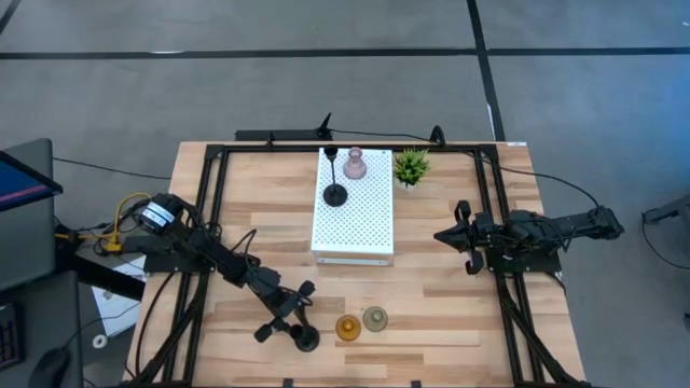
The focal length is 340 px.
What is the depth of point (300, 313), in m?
0.827
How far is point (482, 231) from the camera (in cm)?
81.1
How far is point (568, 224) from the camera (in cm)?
87.1
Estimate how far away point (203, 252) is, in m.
0.740
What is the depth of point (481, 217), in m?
0.819
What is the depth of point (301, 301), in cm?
85.0
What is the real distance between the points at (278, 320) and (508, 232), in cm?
58.5
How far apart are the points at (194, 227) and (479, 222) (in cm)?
63.7
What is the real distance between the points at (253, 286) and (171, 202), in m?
0.248
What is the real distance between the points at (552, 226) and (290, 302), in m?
0.674
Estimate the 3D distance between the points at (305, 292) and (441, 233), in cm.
37.1
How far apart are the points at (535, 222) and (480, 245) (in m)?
0.137
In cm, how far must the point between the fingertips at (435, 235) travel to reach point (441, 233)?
1.7
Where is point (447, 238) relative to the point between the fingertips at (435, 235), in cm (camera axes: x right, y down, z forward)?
3.0, 0.7, -1.1
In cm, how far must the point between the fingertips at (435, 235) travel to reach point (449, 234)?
3.5
